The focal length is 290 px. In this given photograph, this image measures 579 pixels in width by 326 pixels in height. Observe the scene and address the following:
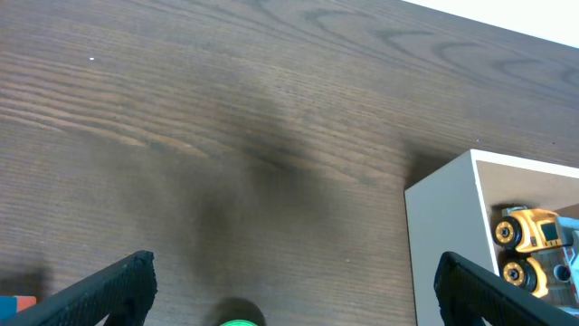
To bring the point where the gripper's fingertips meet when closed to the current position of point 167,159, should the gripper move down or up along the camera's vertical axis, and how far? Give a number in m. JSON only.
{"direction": "up", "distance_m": 0.038}

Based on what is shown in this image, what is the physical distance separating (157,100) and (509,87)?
0.507 metres

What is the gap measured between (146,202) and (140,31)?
8.43 inches

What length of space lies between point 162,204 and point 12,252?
113 mm

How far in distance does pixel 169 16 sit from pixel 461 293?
41.2 centimetres

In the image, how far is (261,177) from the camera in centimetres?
30.0

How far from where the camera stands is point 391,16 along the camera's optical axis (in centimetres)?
46.5

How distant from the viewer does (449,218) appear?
24.6 cm

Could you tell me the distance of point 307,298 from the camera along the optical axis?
0.260 meters

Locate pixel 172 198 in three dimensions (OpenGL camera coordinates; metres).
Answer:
(-0.112, -0.032, -0.272)

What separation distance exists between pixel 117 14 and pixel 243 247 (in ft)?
1.034

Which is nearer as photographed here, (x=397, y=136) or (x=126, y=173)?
(x=126, y=173)

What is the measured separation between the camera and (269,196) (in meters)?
0.293

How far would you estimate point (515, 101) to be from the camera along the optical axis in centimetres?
44.3

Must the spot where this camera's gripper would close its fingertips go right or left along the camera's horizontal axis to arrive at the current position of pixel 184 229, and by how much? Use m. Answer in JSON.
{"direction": "left", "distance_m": 0.096}

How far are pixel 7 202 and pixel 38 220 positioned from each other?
30 mm

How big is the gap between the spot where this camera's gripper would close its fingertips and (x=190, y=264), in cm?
18.7

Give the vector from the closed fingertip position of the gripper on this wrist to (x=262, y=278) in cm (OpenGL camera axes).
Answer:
(-2.5, -6.8, -16.4)

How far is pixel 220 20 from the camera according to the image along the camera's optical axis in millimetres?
381

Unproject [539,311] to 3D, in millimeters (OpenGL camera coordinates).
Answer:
(51, -31, -61)

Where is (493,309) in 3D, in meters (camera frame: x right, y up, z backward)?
(0.049, -0.036, -0.071)

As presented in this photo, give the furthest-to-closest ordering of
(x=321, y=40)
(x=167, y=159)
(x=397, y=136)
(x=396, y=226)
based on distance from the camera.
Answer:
(x=321, y=40) → (x=397, y=136) → (x=396, y=226) → (x=167, y=159)

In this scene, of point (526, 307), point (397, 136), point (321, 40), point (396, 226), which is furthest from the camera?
point (321, 40)

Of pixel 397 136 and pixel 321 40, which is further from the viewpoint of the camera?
pixel 321 40

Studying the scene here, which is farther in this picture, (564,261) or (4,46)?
(4,46)

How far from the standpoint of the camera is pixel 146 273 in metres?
0.092

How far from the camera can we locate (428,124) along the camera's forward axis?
38.3 cm
